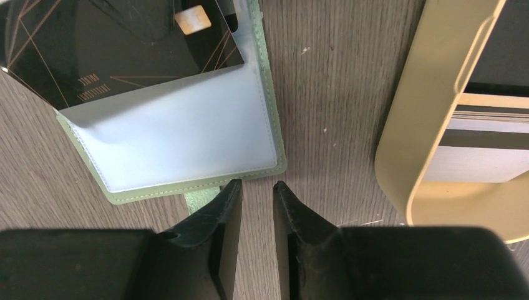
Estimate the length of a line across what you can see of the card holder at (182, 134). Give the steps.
Actual size ≈ 10.5 cm
Edges: (62, 126), (272, 83)
Apparent size = √((272 - 62)² + (126 - 83)²) = 214 px
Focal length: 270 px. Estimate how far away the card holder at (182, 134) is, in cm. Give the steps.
Depth = focal length · actual size / apparent size = 270 · 10.5 / 214 = 13.2 cm
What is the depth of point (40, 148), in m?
0.137
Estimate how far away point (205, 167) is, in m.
0.147
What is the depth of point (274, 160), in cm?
15.0
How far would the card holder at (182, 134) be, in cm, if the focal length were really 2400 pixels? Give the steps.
Depth = focal length · actual size / apparent size = 2400 · 10.5 / 214 = 117.8 cm
